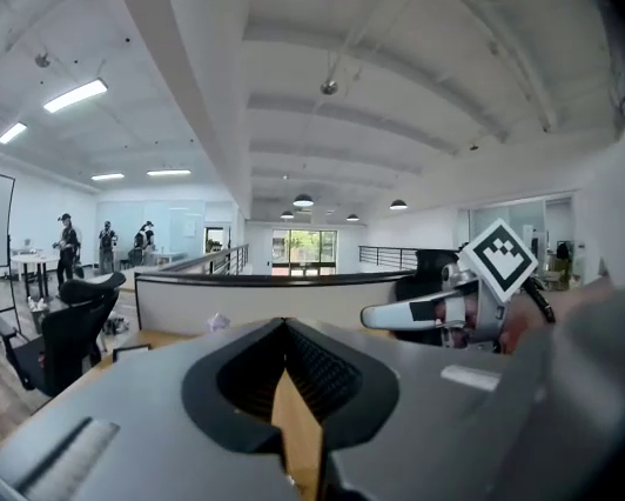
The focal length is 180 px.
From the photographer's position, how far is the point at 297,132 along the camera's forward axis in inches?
146.41

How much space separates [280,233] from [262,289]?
6.358m

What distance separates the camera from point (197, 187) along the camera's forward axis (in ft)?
15.002

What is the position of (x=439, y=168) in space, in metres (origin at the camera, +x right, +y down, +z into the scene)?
(4.181, -2.506, 4.834)

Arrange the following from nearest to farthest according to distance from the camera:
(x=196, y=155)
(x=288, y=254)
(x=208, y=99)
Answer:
(x=208, y=99) < (x=196, y=155) < (x=288, y=254)

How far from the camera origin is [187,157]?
391.0cm

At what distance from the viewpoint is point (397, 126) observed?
350.0cm

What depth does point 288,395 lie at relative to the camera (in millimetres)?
448

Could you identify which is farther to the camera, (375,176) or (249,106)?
(375,176)

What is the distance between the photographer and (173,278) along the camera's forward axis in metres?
0.681

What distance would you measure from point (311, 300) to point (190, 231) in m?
5.317

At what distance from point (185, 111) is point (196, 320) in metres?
1.494

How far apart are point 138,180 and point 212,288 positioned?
6271 mm

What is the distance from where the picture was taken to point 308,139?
159.48 inches

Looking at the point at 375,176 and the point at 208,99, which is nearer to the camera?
the point at 208,99

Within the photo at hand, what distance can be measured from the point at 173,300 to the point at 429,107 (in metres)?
4.769

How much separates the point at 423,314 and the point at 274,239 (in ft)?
22.891

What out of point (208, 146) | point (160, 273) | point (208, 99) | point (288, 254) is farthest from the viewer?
point (288, 254)

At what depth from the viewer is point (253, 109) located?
8.978 feet

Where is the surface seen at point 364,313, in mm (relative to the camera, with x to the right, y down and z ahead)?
(62, 74, 203)

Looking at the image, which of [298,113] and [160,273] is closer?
[160,273]

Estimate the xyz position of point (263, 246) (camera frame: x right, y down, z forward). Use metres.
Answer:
(-1.940, -0.153, 6.875)

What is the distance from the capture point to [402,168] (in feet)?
17.541
